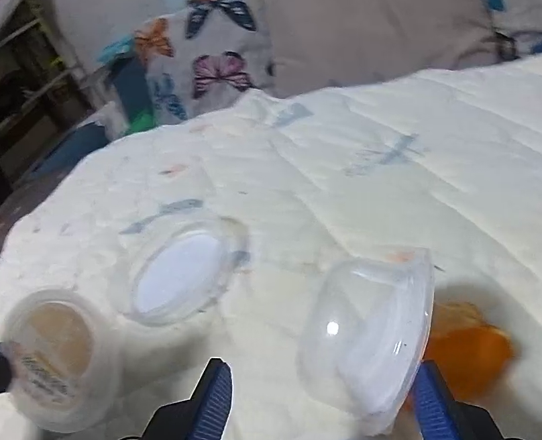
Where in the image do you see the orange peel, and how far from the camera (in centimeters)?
(473, 348), 12.9 centimeters

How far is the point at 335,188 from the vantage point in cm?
27.9

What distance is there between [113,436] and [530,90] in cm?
37.7

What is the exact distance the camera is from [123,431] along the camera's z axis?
0.652 ft

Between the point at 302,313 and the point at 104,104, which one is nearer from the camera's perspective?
the point at 302,313

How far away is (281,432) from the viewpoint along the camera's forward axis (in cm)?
16.1

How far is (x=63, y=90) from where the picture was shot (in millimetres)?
1943

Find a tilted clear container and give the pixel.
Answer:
(365,335)

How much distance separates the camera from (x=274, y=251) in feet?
0.84

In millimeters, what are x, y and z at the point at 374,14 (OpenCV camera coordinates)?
(226, -488, 863)

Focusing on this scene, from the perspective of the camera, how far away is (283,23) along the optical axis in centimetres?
102.0

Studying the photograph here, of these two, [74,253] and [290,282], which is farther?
[74,253]

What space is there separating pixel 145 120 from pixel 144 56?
309 mm

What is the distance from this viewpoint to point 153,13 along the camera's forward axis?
4.816ft

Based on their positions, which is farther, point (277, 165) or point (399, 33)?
point (399, 33)

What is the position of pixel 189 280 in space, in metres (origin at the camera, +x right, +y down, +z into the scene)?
(-0.055, 0.039, 0.272)

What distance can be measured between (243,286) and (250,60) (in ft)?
3.29

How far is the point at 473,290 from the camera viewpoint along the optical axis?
17.1cm

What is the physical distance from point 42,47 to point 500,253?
2.25 m
